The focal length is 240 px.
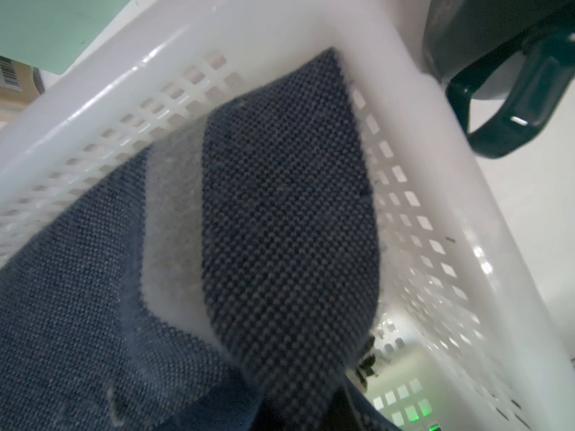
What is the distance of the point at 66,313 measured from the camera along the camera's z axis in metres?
0.119

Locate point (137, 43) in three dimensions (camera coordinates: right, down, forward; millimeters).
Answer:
(-49, -53, 82)

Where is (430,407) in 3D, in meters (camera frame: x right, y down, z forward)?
(0.101, 0.126, 0.165)

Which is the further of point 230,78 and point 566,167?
point 566,167

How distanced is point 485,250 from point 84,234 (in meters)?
0.167

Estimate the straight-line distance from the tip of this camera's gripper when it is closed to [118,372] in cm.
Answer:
8.7

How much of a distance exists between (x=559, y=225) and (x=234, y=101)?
236 mm

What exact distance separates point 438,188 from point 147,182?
0.380 ft

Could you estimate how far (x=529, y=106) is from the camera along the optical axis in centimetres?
7.5

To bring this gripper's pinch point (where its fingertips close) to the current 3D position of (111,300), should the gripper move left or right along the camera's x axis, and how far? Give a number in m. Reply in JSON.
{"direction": "left", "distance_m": 0.088}

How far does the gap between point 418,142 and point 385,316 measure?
0.159 m

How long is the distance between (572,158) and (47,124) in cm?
29.4

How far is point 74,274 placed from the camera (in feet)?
0.392

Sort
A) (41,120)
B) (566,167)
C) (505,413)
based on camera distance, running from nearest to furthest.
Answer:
(41,120)
(505,413)
(566,167)

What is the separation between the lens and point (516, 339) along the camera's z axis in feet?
0.272

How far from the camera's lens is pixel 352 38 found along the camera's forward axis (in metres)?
0.074

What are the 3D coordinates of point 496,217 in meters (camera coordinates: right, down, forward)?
(0.070, 0.001, 0.077)

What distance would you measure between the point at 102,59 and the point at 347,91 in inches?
3.24

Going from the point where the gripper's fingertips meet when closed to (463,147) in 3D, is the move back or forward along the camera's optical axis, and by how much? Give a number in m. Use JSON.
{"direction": "back", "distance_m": 0.020}

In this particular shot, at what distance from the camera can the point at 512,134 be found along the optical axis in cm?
7.8

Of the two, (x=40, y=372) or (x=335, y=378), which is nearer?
(x=335, y=378)

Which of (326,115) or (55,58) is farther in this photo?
(55,58)

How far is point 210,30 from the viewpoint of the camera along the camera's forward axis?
3.24 inches

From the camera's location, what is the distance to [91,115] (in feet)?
0.299

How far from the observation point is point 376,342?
0.646 feet

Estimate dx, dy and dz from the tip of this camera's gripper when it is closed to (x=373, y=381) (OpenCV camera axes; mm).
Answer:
(64, 77, 99)

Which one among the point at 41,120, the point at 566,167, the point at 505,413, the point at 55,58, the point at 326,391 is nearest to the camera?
the point at 326,391
